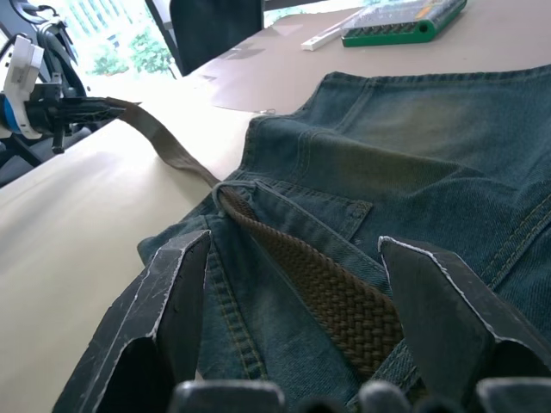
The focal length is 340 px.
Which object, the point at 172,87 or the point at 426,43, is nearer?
the point at 426,43

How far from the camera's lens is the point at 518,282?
16.1cm

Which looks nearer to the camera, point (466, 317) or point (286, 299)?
point (466, 317)

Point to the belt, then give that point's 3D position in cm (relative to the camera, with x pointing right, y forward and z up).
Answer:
(331, 302), at (2.8, 17.9, -5.2)

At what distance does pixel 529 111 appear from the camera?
9.87 inches

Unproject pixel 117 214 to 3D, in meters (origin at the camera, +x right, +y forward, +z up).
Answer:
(-0.182, 0.377, -0.011)

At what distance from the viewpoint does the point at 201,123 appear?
1.645 feet

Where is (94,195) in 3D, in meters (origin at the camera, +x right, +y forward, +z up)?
(-0.240, 0.433, 0.012)

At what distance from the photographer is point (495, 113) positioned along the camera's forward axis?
26.8 cm

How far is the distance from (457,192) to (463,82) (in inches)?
7.31

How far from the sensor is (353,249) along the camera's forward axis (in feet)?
0.689

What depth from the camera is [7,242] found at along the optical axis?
41.7 centimetres

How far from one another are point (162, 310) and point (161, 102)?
2.171ft

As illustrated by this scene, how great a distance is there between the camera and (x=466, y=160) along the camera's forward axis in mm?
235

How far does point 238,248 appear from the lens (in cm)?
24.5

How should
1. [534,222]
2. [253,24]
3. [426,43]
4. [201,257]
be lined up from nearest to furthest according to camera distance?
[201,257]
[534,222]
[426,43]
[253,24]

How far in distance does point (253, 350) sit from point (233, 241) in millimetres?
84

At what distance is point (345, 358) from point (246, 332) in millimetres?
61
